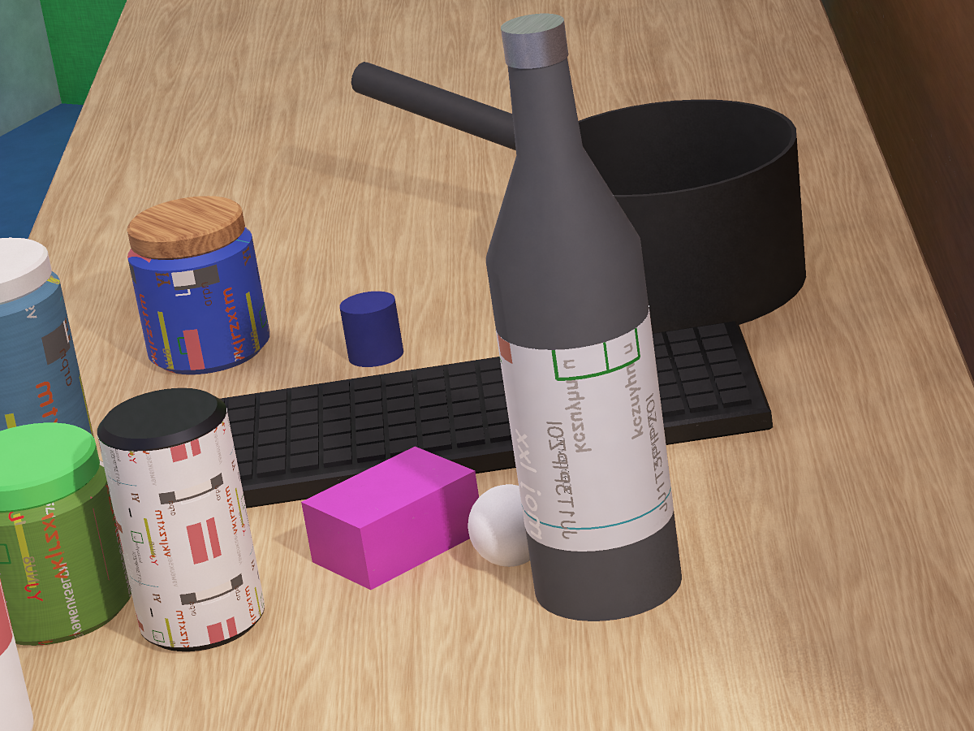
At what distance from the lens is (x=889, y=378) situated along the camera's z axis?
1.57 meters

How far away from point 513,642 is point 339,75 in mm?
976

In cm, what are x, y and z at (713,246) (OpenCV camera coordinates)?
(13.7, -7.2, 164.7)

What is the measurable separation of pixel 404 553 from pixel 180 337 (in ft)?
1.07

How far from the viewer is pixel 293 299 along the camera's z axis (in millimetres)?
1812

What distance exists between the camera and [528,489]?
1354 millimetres

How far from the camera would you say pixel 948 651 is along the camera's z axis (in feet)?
4.24

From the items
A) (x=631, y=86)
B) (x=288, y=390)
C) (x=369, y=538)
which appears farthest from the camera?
(x=631, y=86)

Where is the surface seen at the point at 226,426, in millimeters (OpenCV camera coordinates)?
(-131, 31, 1367)

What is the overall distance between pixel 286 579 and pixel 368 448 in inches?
4.80

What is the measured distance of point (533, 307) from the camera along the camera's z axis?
129.8 centimetres

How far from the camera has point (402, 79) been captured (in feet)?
5.99

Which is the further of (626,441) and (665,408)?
(665,408)

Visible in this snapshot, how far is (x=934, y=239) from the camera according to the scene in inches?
82.30

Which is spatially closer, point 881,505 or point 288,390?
point 881,505

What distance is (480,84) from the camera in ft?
7.13

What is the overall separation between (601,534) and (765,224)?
0.38 m
